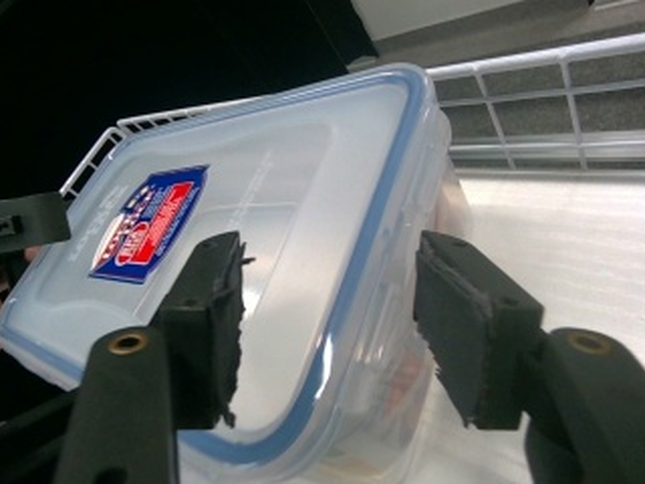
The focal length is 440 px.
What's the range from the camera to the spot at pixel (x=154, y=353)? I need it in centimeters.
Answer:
approximately 6.3 cm
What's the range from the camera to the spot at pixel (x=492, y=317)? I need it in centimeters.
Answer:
approximately 7.1 cm
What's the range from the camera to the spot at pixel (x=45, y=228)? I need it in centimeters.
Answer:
approximately 18.9 cm
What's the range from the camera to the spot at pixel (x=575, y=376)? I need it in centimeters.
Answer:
approximately 6.3 cm
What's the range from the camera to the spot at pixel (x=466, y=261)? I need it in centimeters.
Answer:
approximately 8.7 cm
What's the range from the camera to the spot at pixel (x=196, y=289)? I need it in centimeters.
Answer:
approximately 7.5 cm
